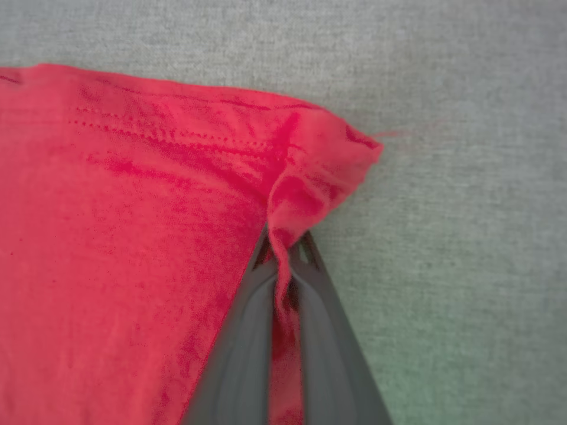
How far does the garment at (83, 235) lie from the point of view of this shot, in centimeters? Around 10.4 cm
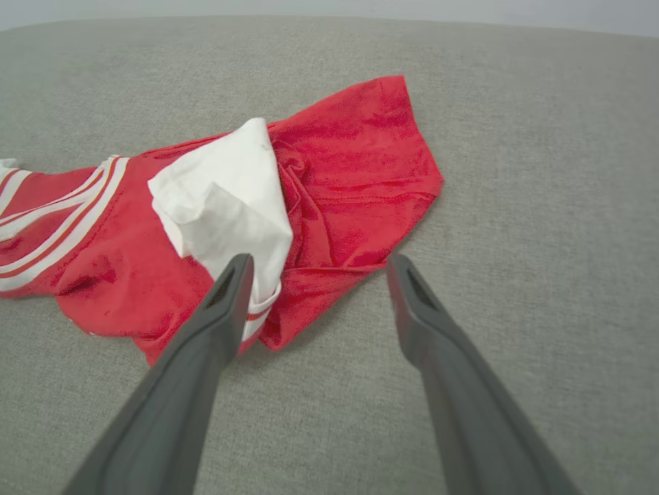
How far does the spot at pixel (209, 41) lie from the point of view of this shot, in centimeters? Around 35.3 cm
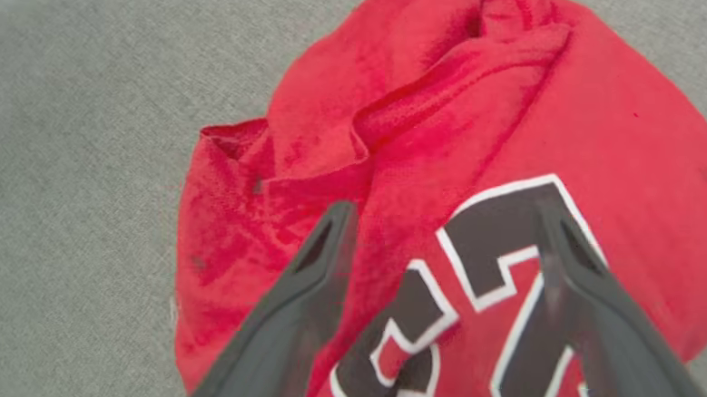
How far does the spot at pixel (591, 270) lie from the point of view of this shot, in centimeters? Around 7.8 cm
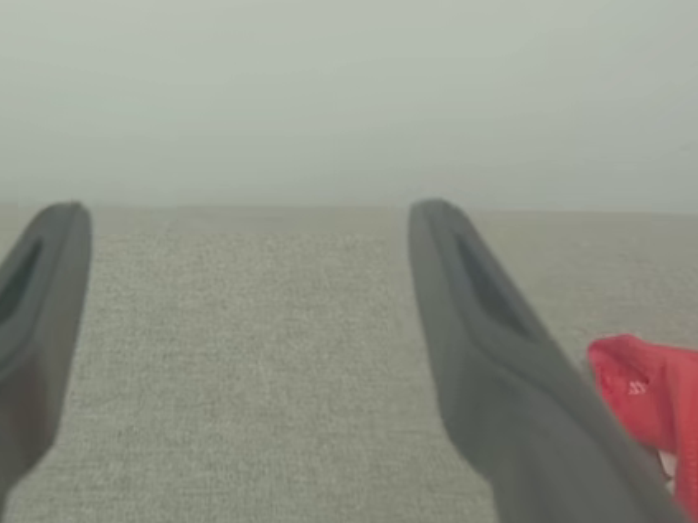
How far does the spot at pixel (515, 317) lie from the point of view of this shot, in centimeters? Around 8.7 cm
